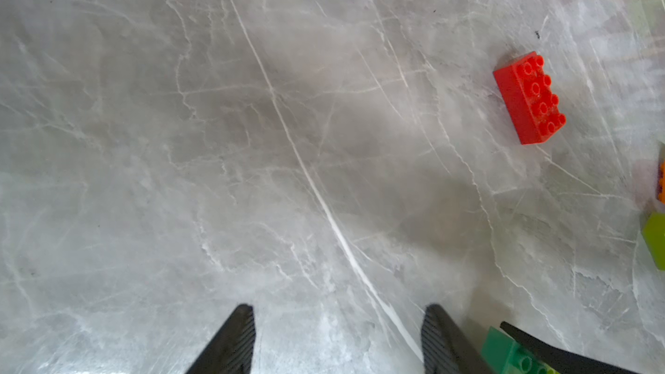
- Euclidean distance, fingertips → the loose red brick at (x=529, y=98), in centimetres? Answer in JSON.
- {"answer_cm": 23.5}
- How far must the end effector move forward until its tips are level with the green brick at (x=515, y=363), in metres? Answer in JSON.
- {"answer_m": 0.052}
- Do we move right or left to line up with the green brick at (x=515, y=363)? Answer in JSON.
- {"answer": "right"}
